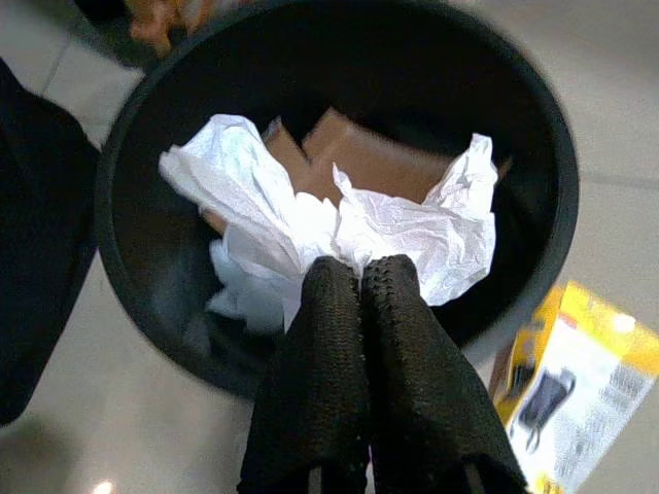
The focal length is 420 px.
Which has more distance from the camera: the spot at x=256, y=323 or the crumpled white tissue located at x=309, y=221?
spot at x=256, y=323
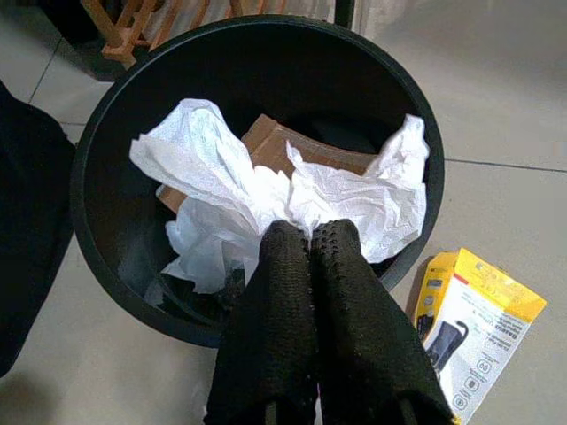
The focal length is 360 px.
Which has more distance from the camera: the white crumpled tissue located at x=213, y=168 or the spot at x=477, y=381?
spot at x=477, y=381
